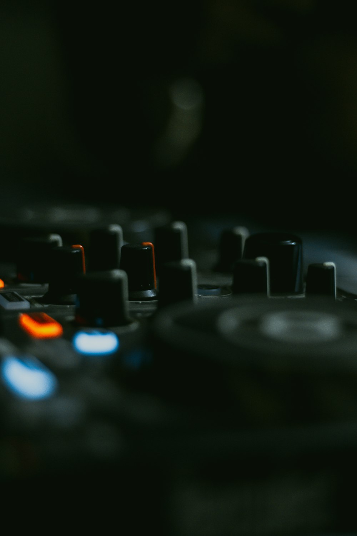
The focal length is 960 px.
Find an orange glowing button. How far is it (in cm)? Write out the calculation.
Location: (40, 325)
Opposite edges: (19, 318), (63, 332)
Size in pixels = √((63 - 19)² + (332 - 318)²) = 46 px
Physical size ≈ 1.5 cm
Distance from the camera = focal length × physical size / size in pixels = 960 × 1.5 / 46 = 31.3 cm
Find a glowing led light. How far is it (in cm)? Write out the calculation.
Location: (96, 342)
Opposite edges: (73, 341), (119, 343)
Size in pixels = √((119 - 73)² + (343 - 341)²) = 46 px
Physical size ≈ 1.4 cm
Distance from the camera = focal length × physical size / size in pixels = 960 × 1.4 / 46 = 29.2 cm
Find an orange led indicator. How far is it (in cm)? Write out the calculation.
Location: (154, 266)
Opposite edges: (148, 242), (156, 287)
Size in pixels = √((156 - 148)² + (287 - 242)²) = 46 px
Physical size ≈ 1.7 cm
Distance from the camera = focal length × physical size / size in pixels = 960 × 1.7 / 46 = 35.5 cm
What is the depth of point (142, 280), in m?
0.359
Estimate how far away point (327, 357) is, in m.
0.260
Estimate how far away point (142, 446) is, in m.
0.242
